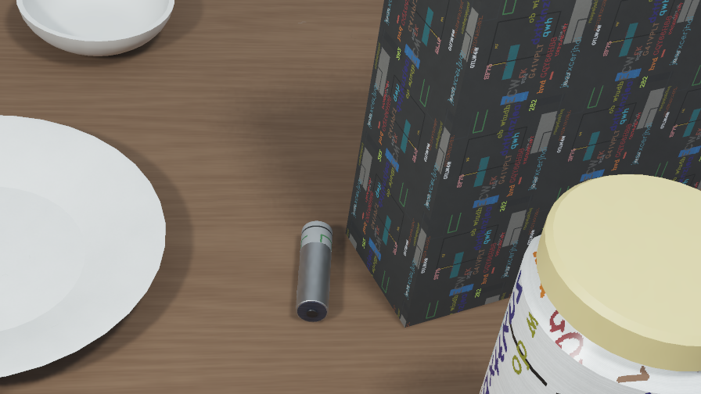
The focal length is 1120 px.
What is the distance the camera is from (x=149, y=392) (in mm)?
450

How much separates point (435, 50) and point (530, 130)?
54mm

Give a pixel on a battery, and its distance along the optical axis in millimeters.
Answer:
(314, 272), 491 millimeters

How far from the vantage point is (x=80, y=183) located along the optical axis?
52.0 centimetres

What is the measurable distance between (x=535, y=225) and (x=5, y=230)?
235mm

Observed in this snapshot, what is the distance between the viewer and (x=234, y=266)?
0.507 meters

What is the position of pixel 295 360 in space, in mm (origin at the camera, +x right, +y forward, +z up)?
(-23, 471, -69)

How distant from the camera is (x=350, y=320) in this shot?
492 millimetres

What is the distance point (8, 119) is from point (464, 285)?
23.1 centimetres

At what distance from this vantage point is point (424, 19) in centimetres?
41.7

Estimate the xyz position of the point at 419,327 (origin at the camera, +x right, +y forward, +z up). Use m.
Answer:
(0.031, 0.493, -0.058)

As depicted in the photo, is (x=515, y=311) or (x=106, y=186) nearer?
(x=515, y=311)

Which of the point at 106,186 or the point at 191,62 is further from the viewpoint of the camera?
the point at 191,62

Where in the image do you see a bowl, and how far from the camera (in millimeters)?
(96, 23), 625 millimeters

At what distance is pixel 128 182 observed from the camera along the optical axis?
51.5cm

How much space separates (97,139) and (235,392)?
150 mm

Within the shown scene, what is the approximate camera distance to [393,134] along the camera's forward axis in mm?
461

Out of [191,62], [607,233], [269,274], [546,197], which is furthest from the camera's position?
[191,62]

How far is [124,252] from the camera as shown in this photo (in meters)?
0.488
